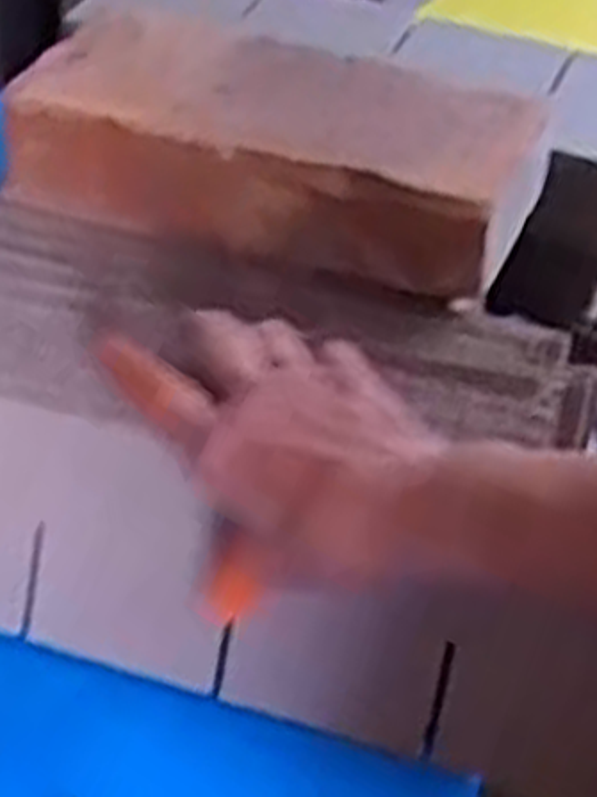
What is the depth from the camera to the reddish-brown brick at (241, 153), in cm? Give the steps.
Opposite edges: (4, 90), (502, 203)
Actual span across the view ≈ 25.4 cm
Apparent span = √((502 − 4)² + (203 − 90)²) = 511 px
Focal length ≈ 1430 px
Depth = focal length × actual span ÷ apparent span = 1430 × 25.4 ÷ 511 = 71.1 cm
